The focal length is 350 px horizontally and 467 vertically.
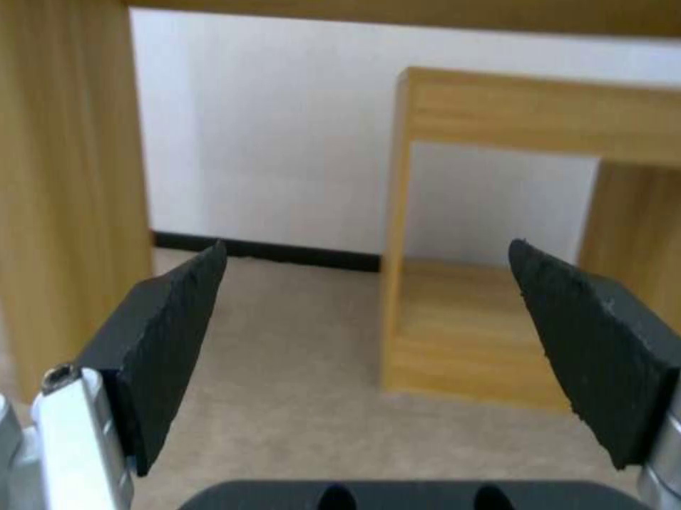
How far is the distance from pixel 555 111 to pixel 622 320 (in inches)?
24.92

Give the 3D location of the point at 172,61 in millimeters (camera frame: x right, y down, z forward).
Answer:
(-563, -485, 1151)

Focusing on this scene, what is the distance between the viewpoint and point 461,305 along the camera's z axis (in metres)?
0.885

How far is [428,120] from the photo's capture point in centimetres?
62.2

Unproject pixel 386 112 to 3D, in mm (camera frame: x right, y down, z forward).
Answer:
(150, -352, 1135)

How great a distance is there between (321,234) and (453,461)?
0.763 m

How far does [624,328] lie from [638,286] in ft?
3.133

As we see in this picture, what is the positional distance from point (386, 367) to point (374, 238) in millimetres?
535

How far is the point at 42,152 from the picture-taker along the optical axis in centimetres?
64.8

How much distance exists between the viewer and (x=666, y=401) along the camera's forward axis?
73mm

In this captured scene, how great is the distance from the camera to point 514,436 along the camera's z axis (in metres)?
0.677

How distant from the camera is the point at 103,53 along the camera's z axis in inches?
30.73

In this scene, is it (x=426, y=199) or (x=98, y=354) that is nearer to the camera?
(x=98, y=354)

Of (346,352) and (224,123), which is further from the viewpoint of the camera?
(224,123)

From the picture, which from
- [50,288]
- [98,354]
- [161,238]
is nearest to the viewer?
[98,354]

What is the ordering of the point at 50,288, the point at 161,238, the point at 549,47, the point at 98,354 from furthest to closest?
the point at 161,238 > the point at 549,47 > the point at 50,288 > the point at 98,354

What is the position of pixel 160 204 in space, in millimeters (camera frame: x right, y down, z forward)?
(-666, -141, 1274)

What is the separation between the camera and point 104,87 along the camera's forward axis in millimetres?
787

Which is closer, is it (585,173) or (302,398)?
(302,398)

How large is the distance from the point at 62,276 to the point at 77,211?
0.350 feet

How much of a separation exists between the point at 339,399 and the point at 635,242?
0.753m

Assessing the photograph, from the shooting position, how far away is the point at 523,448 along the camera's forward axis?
65.6 cm

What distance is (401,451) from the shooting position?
0.637 meters
